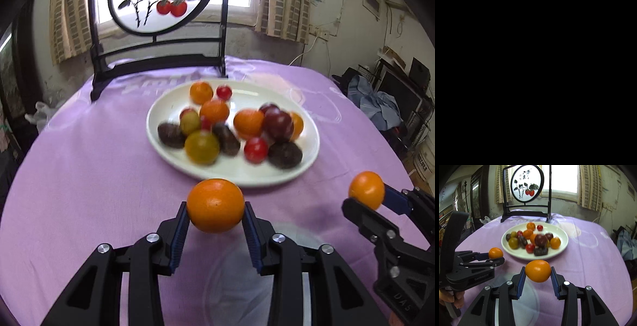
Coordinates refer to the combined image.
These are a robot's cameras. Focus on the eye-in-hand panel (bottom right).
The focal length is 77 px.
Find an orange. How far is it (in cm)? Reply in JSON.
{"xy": [538, 271], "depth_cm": 10.4}
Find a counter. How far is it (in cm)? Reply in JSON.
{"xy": [593, 264], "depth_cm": 20.8}
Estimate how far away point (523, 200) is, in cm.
43.1
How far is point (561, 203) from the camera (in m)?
0.879
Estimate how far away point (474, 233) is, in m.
0.372
